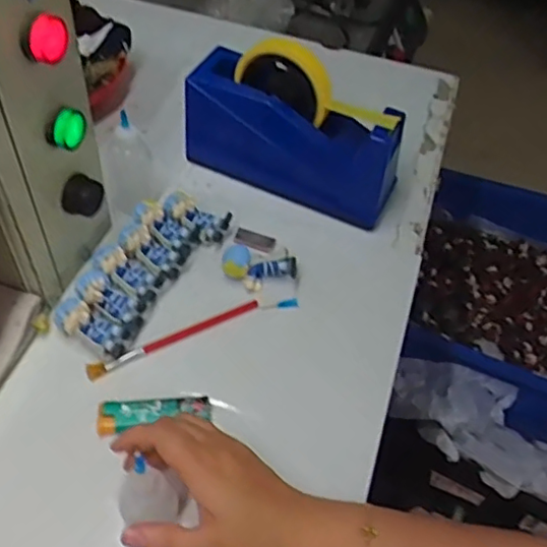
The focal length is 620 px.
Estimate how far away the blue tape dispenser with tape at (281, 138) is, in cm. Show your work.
Edge pixels: (184, 98), (395, 175)
Actual span ~ 20.9 cm
Span in the image = sqrt((395 - 184)**2 + (175 - 98)**2) = 225 px
Depth = focal length * actual span / span in the image = 620 * 20.9 / 225 = 57.6 cm
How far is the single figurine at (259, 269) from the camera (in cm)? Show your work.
Edge pixels: (221, 263), (297, 275)
Actual span ~ 6.5 cm
Span in the image = sqrt((297 - 221)**2 + (275 - 263)**2) = 77 px
Depth = focal length * actual span / span in the image = 620 * 6.5 / 77 = 52.3 cm
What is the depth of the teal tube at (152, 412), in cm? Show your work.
Edge pixels: (96, 420), (210, 402)
Actual span ~ 8.2 cm
Span in the image = sqrt((210 - 96)**2 + (420 - 402)**2) = 115 px
Depth = focal length * actual span / span in the image = 620 * 8.2 / 115 = 44.2 cm
